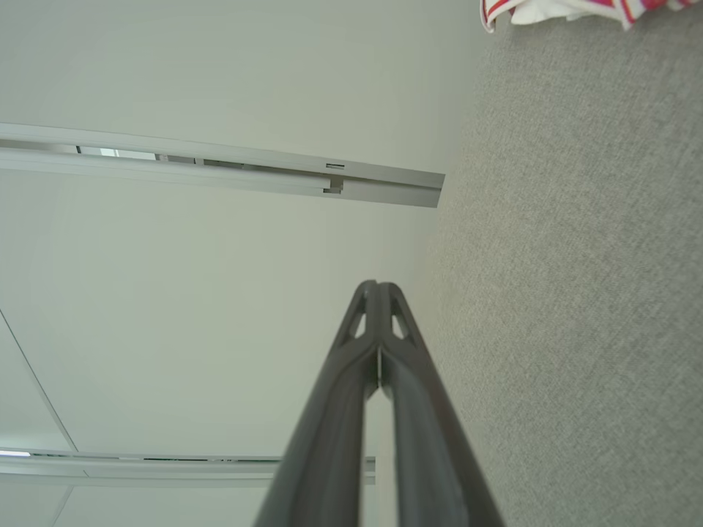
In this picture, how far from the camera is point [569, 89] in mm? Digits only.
190

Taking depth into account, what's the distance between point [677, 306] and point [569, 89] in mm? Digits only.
129

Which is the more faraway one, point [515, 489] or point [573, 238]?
point [515, 489]

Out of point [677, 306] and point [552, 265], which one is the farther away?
point [552, 265]

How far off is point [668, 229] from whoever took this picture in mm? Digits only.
129

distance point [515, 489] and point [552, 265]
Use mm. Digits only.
138

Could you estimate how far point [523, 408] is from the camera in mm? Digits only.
209

